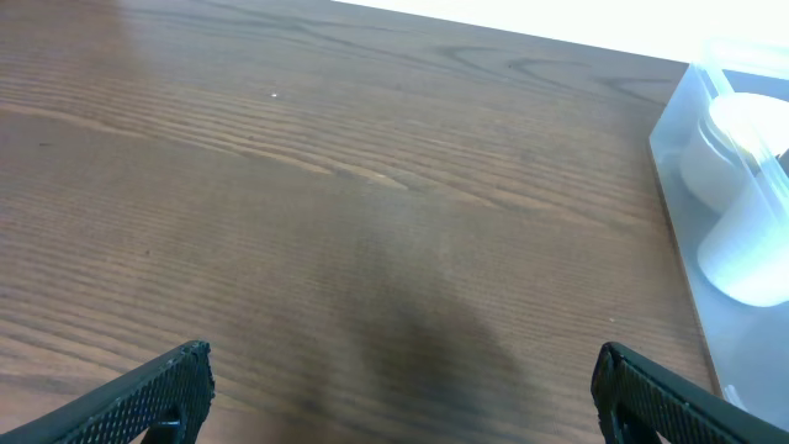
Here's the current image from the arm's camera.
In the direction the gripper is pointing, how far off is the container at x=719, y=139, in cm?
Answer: about 19.5cm
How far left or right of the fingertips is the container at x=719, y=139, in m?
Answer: right by 0.218m
